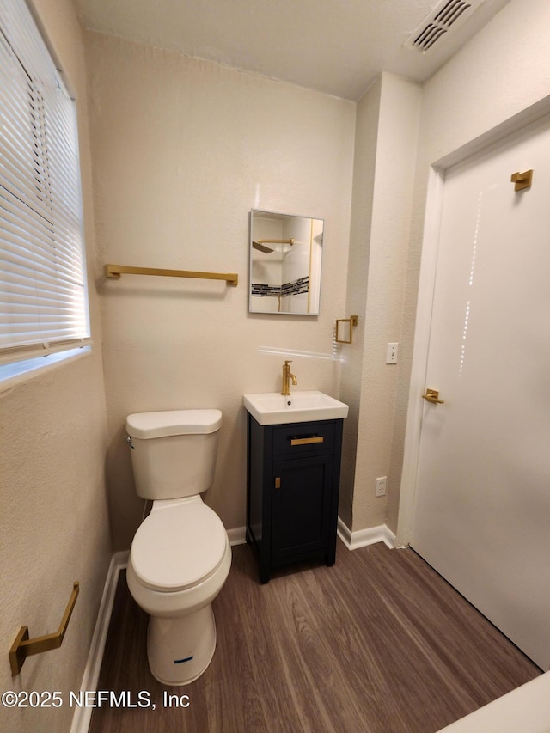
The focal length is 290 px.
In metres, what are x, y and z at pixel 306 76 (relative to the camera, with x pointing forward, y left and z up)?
(1.45, -0.16, 1.46)

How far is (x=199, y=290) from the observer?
149cm

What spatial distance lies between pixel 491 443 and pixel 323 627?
3.54 feet

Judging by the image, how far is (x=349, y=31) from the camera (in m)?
1.22

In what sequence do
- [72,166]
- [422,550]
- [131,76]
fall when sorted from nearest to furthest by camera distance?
[72,166]
[131,76]
[422,550]

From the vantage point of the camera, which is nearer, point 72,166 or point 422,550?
point 72,166

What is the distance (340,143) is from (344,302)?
0.88 metres

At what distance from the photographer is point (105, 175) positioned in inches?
51.3

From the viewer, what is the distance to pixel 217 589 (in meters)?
1.00

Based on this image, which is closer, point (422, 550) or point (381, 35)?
point (381, 35)

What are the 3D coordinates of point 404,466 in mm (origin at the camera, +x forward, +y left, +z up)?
(1623, -728, -561)

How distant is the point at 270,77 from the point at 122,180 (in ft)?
3.04

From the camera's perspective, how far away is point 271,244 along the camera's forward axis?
5.16 ft

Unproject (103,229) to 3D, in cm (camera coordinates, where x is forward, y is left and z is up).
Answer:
(133, 79, 63)

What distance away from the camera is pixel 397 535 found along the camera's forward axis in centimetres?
168

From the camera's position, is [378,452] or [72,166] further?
[378,452]

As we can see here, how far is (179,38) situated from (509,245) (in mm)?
1664

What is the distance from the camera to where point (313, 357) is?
5.75 ft

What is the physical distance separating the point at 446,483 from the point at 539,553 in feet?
1.35

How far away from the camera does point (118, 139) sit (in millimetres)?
1301

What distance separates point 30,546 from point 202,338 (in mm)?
1059

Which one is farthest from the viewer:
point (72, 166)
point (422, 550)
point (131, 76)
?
point (422, 550)

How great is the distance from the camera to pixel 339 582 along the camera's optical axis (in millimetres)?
1478
